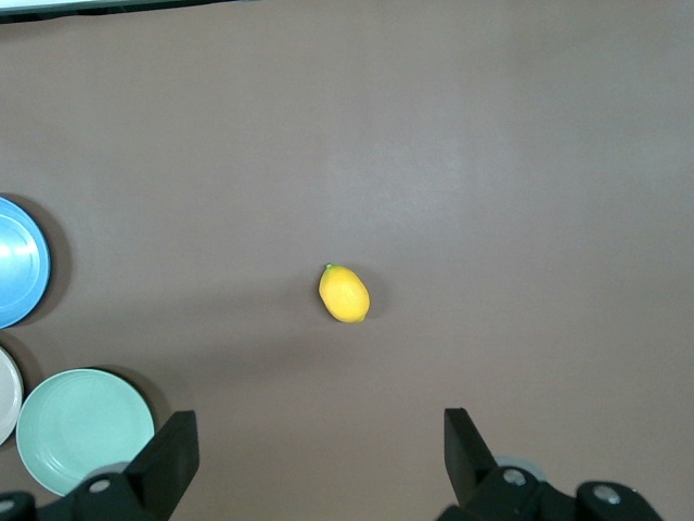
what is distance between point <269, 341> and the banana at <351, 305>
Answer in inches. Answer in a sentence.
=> There isn't a banana in this view.
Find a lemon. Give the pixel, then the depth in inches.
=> <344, 294>, 22.7 in
